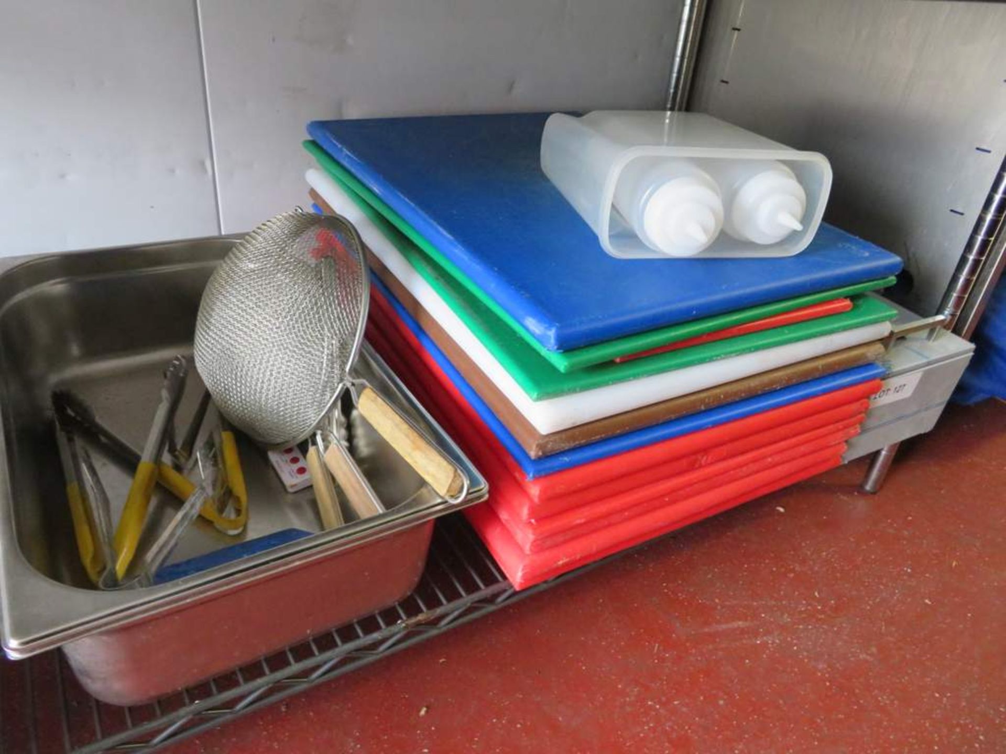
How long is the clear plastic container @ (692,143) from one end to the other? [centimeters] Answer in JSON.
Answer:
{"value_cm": 24.3}
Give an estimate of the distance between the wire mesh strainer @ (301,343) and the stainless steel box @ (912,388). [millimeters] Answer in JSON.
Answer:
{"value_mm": 611}
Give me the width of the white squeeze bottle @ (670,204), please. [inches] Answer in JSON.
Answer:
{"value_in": 2.9}
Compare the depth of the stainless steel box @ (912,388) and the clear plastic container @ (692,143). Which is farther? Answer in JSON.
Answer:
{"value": "stainless steel box"}
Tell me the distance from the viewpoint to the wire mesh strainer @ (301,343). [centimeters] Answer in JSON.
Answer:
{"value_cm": 81.8}
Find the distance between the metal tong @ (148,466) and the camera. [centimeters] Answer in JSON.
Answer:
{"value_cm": 83.2}
